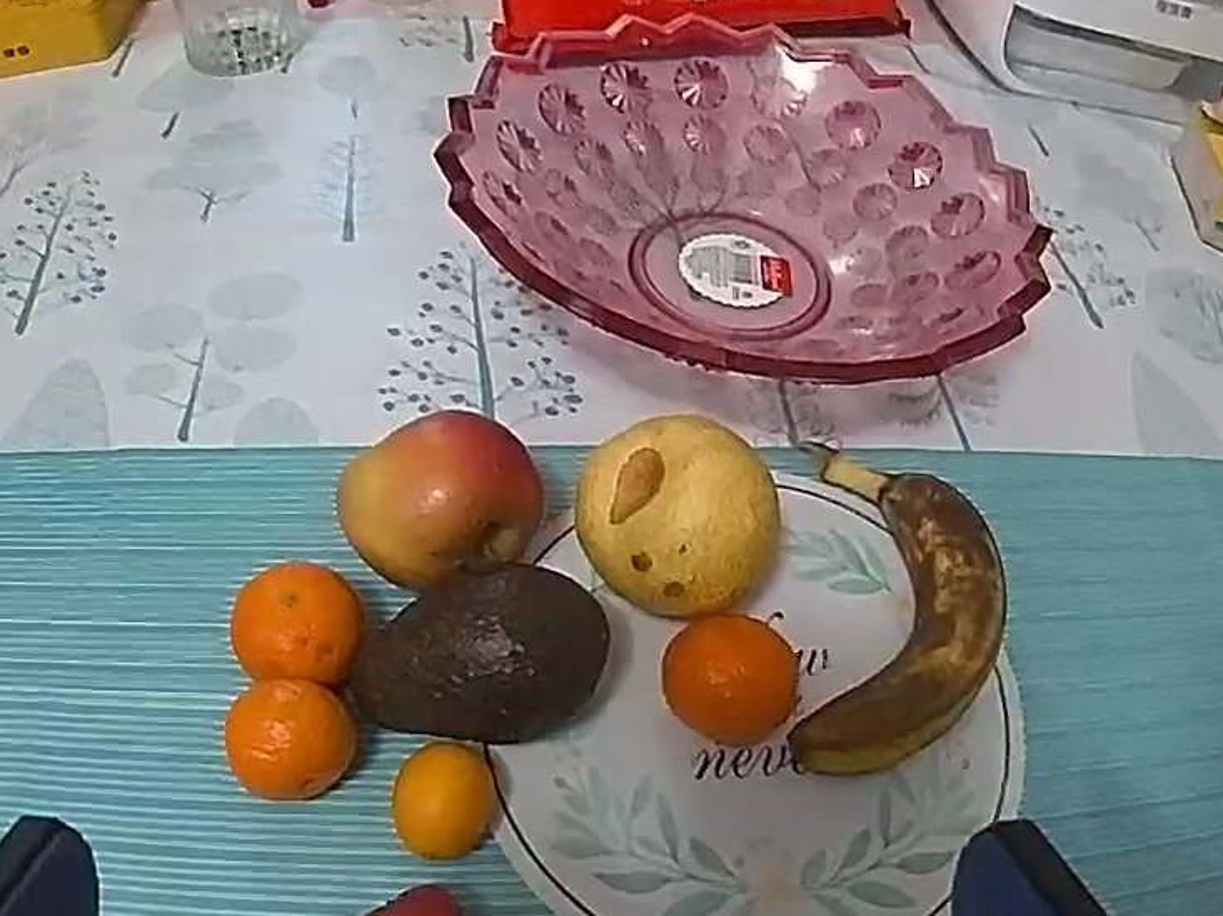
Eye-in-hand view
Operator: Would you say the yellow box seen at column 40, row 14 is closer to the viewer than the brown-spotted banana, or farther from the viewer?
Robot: farther
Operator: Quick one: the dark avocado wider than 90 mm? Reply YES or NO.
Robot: NO
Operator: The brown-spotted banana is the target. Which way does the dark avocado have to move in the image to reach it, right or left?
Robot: right
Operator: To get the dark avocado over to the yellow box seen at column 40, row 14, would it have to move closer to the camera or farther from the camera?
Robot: farther
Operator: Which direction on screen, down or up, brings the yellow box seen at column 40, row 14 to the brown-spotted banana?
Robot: down
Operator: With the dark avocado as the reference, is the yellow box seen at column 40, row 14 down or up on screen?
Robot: up
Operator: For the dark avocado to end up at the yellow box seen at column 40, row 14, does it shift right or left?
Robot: left
